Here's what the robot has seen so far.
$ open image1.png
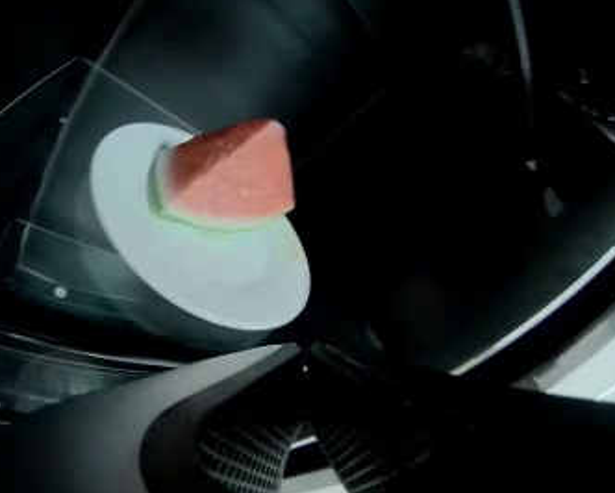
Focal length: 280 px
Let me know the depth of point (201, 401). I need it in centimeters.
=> 7.2cm
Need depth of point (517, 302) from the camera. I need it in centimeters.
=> 20.2cm
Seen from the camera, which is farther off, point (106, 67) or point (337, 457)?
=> point (106, 67)
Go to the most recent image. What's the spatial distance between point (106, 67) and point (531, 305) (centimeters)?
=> 41.6cm
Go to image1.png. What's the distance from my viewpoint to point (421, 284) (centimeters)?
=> 25.8cm
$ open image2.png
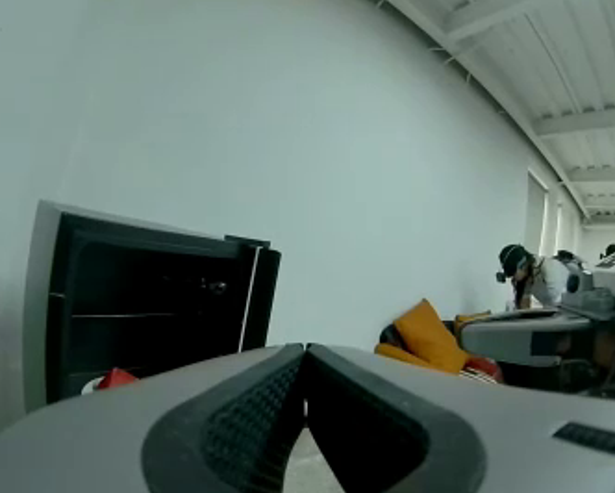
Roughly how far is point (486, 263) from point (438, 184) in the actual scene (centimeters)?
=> 103.9cm
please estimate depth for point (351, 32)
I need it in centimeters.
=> 131.0cm
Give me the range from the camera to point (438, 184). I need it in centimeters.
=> 180.5cm
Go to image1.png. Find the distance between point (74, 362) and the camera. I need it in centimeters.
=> 33.8cm
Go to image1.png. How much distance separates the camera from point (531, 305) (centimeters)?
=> 19.5cm
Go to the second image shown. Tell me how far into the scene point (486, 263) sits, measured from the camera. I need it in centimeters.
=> 229.2cm
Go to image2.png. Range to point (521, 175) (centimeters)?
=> 263.4cm
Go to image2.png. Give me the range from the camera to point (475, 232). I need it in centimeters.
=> 213.2cm
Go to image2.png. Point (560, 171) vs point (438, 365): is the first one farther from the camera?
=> yep
